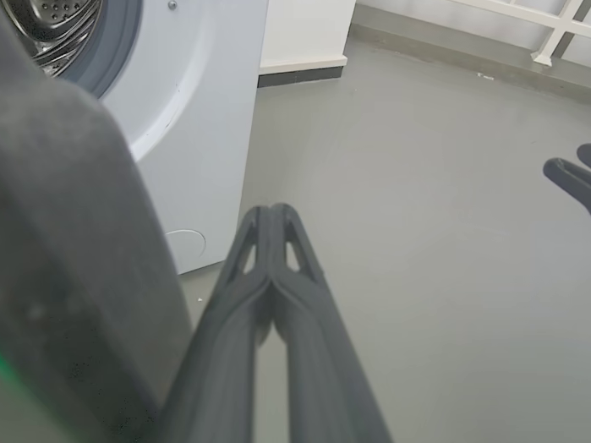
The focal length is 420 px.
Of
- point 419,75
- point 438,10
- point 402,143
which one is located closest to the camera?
point 402,143

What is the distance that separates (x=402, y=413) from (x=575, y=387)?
0.33 meters

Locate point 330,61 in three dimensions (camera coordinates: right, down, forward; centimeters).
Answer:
(10.8, -51.7, 130.6)

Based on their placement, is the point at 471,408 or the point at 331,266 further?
the point at 331,266

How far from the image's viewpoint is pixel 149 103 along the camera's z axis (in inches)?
17.92

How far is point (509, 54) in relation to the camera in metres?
1.77

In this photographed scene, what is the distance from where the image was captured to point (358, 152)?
3.588 feet

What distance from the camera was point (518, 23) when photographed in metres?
1.75

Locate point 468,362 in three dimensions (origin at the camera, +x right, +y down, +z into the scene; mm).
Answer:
(288, 235, 716)

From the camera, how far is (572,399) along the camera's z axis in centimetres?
70.3

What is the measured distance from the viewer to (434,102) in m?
1.38

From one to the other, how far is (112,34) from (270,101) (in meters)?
0.83

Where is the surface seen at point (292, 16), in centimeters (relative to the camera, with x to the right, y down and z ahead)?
(-1.0, -57.6, 112.3)

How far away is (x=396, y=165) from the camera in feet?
3.56

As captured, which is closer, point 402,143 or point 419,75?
point 402,143

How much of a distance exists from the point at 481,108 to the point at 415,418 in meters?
1.12

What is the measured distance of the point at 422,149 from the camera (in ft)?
3.81

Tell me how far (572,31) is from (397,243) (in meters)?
1.49

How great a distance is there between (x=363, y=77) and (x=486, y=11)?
0.80 m

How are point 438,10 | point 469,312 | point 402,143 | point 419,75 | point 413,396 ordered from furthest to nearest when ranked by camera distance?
point 438,10
point 419,75
point 402,143
point 469,312
point 413,396

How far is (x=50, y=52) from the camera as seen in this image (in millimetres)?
686

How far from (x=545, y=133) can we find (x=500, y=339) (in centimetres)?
87.8
